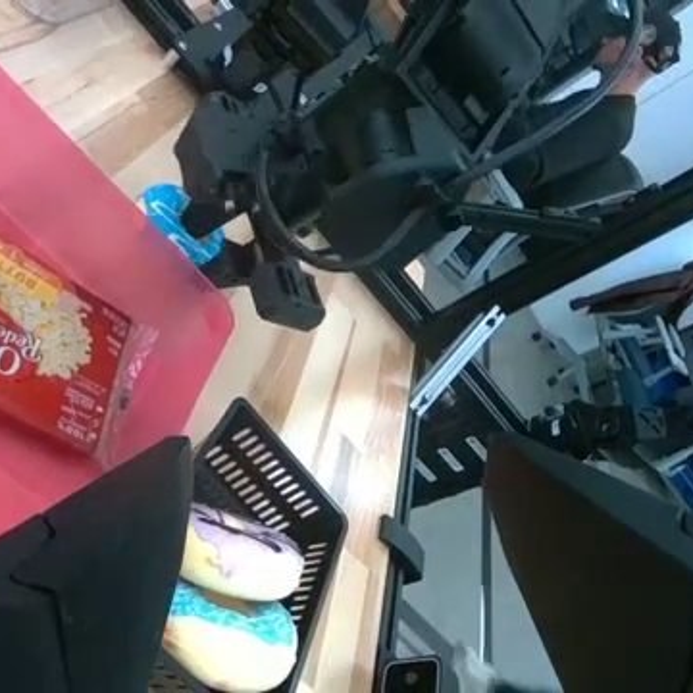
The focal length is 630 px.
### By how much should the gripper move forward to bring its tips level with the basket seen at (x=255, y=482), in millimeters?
~243mm

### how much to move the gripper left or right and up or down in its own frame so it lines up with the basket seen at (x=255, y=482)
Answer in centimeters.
3.3cm left, 15.4cm down

